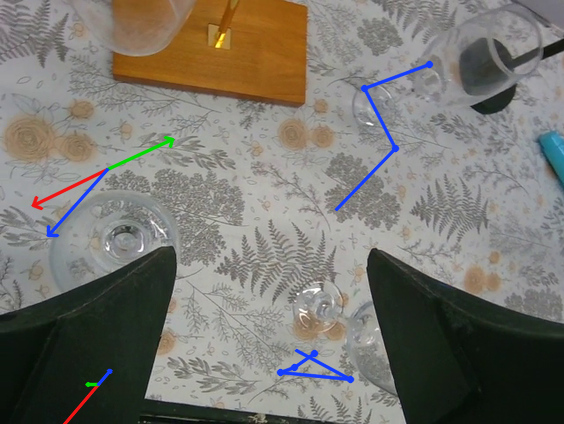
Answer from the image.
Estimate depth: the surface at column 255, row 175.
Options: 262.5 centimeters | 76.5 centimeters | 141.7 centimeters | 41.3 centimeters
41.3 centimeters
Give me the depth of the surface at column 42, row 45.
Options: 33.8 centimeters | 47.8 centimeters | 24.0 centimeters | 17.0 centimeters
33.8 centimeters
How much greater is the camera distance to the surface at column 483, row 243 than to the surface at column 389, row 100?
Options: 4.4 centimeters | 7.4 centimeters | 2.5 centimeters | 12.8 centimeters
7.4 centimeters
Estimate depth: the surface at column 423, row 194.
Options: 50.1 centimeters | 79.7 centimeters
50.1 centimeters
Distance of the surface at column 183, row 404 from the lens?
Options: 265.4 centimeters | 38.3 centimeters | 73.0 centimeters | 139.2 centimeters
38.3 centimeters
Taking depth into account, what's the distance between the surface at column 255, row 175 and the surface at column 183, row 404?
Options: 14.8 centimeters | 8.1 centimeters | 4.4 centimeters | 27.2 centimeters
27.2 centimeters
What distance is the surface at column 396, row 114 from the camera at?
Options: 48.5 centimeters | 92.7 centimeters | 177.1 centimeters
48.5 centimeters
